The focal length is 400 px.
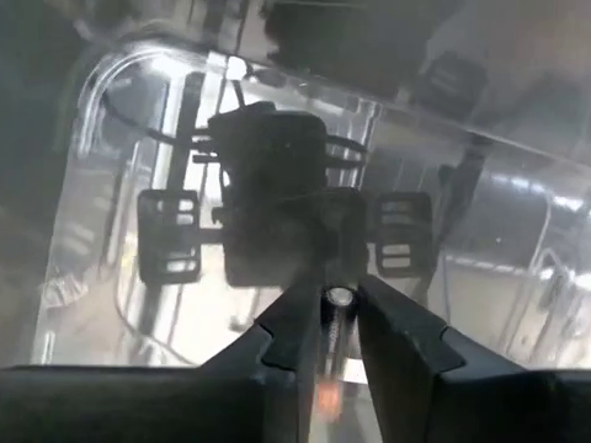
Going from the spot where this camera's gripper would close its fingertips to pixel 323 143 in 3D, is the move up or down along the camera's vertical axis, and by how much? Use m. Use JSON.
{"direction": "up", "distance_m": 0.047}

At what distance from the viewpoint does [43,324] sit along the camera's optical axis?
14.3 cm

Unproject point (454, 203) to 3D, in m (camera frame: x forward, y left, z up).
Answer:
(0.142, -0.057, 0.006)

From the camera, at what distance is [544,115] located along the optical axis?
0.14m

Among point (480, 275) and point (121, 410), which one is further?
point (480, 275)

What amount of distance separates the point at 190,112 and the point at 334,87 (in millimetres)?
49

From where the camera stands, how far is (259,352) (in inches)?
2.49

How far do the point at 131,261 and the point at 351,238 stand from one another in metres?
0.08

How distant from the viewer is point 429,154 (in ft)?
0.46

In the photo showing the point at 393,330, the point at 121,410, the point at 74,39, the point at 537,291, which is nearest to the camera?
the point at 121,410

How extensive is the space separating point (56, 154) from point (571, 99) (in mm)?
182

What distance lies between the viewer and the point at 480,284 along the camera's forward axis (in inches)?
5.81

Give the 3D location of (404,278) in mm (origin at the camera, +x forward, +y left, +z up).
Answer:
(144, -40, -21)

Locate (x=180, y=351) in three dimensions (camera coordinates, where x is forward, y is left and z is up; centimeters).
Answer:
(14.3, 4.1, -4.7)

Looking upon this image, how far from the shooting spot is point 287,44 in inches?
5.24

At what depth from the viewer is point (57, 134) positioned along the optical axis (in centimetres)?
13.4

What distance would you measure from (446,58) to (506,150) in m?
0.04

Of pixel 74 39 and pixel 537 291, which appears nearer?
pixel 74 39

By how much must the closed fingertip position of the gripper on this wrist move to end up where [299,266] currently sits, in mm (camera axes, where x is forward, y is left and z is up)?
(31, 11, 4)

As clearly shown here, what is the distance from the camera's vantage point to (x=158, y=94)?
13.1 cm

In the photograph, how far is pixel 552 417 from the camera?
3.4 cm

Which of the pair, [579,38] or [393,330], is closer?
[393,330]

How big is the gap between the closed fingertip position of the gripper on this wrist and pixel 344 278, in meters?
0.03

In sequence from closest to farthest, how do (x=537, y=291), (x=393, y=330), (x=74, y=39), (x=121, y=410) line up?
(x=121, y=410) → (x=393, y=330) → (x=74, y=39) → (x=537, y=291)

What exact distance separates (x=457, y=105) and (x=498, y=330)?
3.45 inches

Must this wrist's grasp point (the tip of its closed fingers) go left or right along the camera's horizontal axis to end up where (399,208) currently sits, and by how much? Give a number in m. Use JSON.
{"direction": "right", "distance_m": 0.025}

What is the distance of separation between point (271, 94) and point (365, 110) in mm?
32
